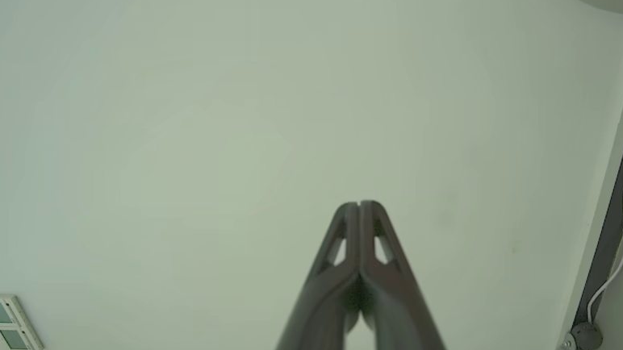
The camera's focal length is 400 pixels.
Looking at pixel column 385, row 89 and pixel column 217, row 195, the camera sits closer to pixel column 385, row 89.
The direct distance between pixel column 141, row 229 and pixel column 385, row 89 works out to 0.463 metres.
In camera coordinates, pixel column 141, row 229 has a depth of 0.694 metres.
